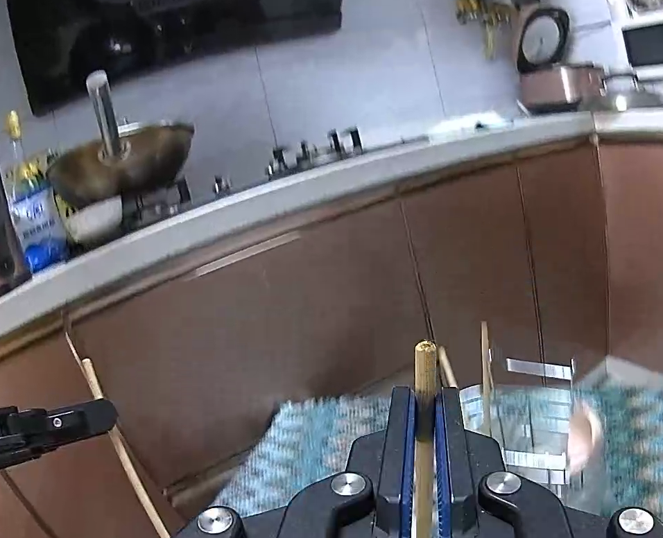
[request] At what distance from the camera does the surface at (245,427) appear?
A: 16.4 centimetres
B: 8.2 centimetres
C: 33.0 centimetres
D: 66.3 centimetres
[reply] D: 66.3 centimetres
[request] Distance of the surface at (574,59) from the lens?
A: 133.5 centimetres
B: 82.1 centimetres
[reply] A: 133.5 centimetres
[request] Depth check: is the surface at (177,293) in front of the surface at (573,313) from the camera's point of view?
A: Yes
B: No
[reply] A: Yes
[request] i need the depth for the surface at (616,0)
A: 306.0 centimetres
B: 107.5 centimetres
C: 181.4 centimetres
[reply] B: 107.5 centimetres
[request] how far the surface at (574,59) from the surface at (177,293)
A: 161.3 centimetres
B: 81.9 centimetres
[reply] A: 161.3 centimetres
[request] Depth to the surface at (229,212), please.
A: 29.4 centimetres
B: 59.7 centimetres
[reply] B: 59.7 centimetres
